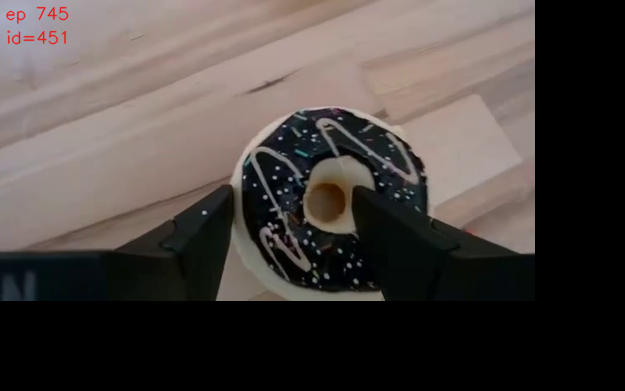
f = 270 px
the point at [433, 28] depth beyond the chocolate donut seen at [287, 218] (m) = 0.051
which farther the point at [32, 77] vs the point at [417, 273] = point at [32, 77]
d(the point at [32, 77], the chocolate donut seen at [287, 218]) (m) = 0.151
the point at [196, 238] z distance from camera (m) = 0.068
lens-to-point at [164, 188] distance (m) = 0.130
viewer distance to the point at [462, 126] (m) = 0.139
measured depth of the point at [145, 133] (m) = 0.135
